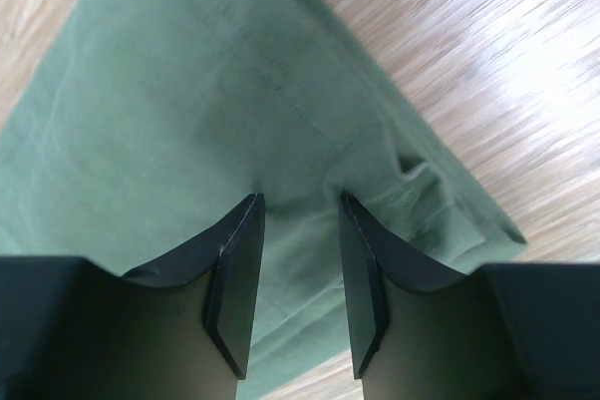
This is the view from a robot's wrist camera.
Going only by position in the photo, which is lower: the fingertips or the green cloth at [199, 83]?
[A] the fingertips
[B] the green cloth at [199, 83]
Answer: [A]
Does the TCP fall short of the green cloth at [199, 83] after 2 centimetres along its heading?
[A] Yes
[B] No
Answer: [A]
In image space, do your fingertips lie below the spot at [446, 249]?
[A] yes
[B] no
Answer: [B]
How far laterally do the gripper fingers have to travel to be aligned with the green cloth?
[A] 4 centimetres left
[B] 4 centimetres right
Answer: [A]
